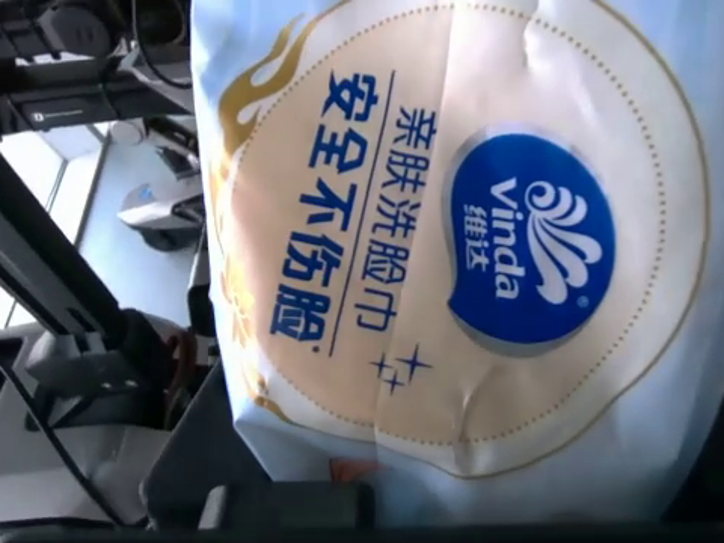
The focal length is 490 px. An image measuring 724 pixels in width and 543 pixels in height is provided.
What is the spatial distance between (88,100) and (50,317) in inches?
12.37

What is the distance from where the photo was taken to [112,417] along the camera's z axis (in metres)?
0.421

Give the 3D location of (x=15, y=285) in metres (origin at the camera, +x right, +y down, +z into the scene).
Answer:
(-0.223, 0.009, 0.335)

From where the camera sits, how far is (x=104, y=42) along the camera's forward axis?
0.508 metres

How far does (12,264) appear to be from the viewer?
0.318 metres

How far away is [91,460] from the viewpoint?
1.328 ft

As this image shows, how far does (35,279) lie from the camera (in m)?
0.328

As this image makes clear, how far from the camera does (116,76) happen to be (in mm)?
549

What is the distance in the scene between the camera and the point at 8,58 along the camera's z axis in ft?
1.762

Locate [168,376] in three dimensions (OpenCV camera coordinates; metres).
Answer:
(-0.162, 0.089, 0.429)

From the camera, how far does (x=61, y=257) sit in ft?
1.076

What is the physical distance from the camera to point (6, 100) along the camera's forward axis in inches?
22.22

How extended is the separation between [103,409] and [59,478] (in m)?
0.057

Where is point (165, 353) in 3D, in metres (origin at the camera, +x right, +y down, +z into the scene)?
(-0.163, 0.069, 0.425)
